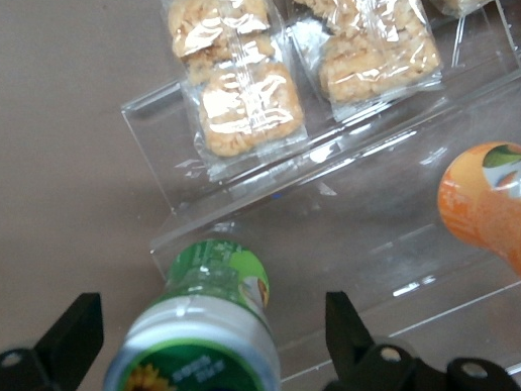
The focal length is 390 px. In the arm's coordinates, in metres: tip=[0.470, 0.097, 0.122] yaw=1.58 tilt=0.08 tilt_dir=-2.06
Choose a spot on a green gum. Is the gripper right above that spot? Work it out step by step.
Green gum: at (214, 276)
Going straight down, the gripper lands at: (217, 297)
Error right in the image ≈ 0.000 m
Error up in the image ≈ 0.010 m
Image right, in the arm's axes = (cos(yaw), sin(yaw)) = (cos(1.58), sin(1.58)) = (-0.009, 1.000)
Image up, in the arm's axes = (-sin(yaw), cos(yaw)) = (-1.000, -0.009)
Move = error right * image right + error up * image up = 0.000 * (-0.009, 1.000) + 0.010 * (-1.000, -0.009) = (-0.010, 0.000) m
New position = tip + move = (0.470, 0.097) + (-0.010, 0.000) = (0.460, 0.097) m
Length of the move = sqrt((-0.010)^2 + 0.000^2) = 0.010 m
Lined up (within 0.02 m)? 0.010 < 0.02, so yes
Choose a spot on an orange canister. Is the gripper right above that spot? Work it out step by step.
Orange canister: at (505, 213)
Going straight down, the gripper lands at: (217, 297)
Error right in the image ≈ 0.102 m
Error up in the image ≈ 0.036 m
Image right, in the arm's axes = (cos(yaw), sin(yaw)) = (cos(1.58), sin(1.58)) = (-0.009, 1.000)
Image up, in the arm's axes = (-sin(yaw), cos(yaw)) = (-1.000, -0.009)
Move = error right * image right + error up * image up = 0.102 * (-0.009, 1.000) + 0.036 * (-1.000, -0.009) = (-0.037, 0.102) m
New position = tip + move = (0.470, 0.097) + (-0.037, 0.102) = (0.433, 0.199) m
Length of the move = sqrt((-0.037)^2 + 0.102^2) = 0.109 m
Lined up (within 0.02 m)? 0.109 >= 0.02, so no
